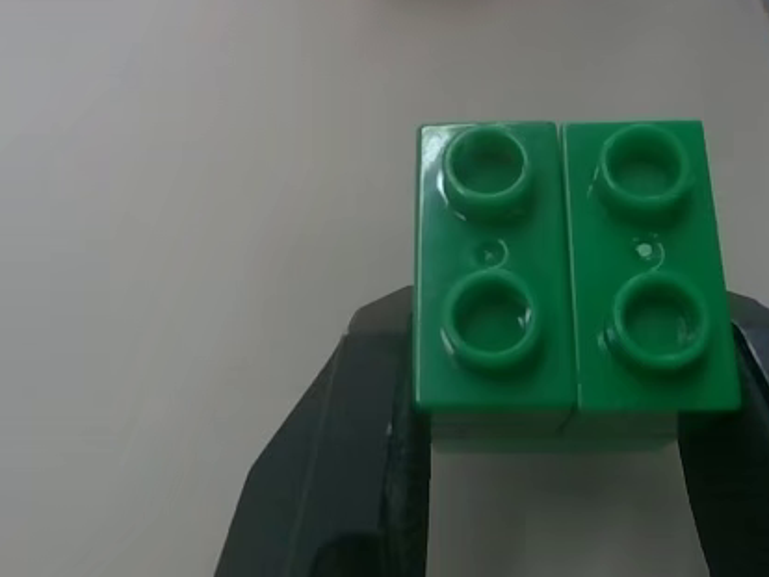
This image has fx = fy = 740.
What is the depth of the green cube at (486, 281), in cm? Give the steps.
Real size ≈ 1.6 cm
Endpoints: (416, 285), (566, 278)
Size in pixels = sqrt((566 - 416)^2 + (285 - 278)^2) = 150 px
Depth = focal length * real size / size in pixels = 740 * 1.6 / 150 = 7.9 cm
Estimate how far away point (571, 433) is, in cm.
8.5
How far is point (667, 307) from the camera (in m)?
0.076
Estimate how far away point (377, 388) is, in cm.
7.2
